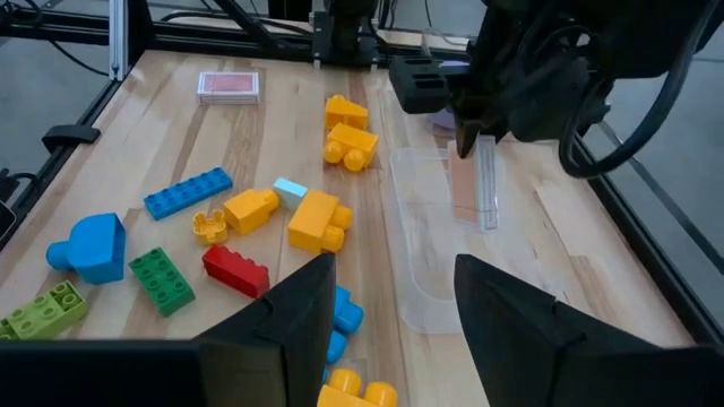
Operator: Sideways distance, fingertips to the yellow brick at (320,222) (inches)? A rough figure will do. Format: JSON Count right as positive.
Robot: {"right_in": -2}
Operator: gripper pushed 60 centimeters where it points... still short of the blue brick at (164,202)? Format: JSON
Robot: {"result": false}
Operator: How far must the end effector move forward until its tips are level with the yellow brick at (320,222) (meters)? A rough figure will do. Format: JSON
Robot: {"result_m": 0.28}
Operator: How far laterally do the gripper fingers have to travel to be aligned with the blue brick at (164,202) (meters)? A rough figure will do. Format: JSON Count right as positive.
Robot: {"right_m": -0.24}
